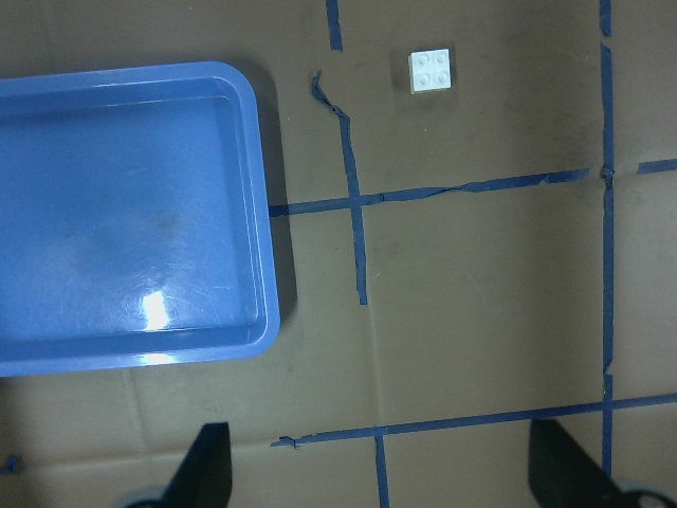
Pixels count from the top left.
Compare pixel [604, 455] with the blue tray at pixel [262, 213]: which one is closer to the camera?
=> The nearer one is the blue tray at pixel [262, 213].
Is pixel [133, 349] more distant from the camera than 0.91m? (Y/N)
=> N.
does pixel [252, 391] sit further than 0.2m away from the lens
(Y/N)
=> Y.
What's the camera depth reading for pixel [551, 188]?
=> About 0.462m from the camera.
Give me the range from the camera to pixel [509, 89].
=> Around 0.444m.
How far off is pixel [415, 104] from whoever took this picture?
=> That's 0.446m.
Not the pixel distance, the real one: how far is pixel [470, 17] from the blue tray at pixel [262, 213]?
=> I get 0.251m.
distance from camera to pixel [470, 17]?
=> 0.432m.
